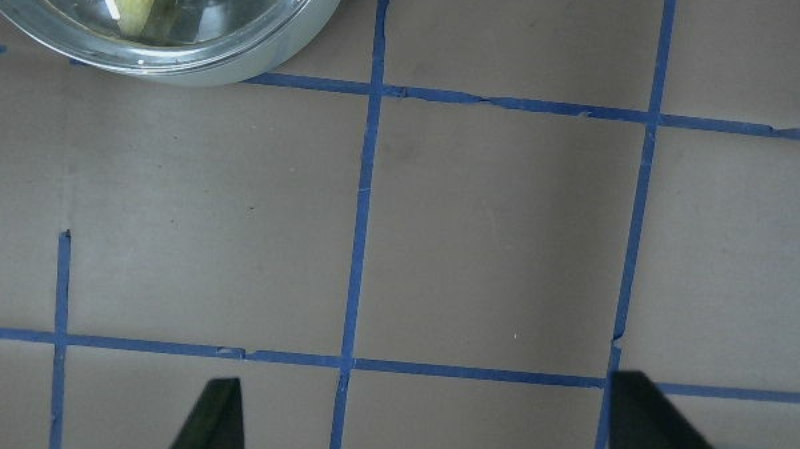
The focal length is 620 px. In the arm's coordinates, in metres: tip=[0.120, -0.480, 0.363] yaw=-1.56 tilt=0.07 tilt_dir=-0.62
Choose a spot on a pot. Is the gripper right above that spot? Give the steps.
Pot: pixel (280, 45)
Spot straight below the gripper: (374, 210)
Offset right in the image: about -0.063 m
Offset up in the image: about 0.125 m
Image right, in the arm's axes = (cos(yaw), sin(yaw)) = (cos(-1.56), sin(-1.56)) = (0.011, -1.000)
Image up, in the arm's axes = (-sin(yaw), cos(yaw)) = (1.000, 0.011)
Move = offset right * image right + offset up * image up = -0.063 * (0.011, -1.000) + 0.125 * (1.000, 0.011) = (0.124, 0.064) m
Goal = tip + move = (0.120, -0.480) + (0.124, 0.064) = (0.244, -0.416) m
Length of the move = sqrt(0.124^2 + 0.064^2) = 0.140 m
Lined up (within 0.02 m)? 0.140 >= 0.02, so no
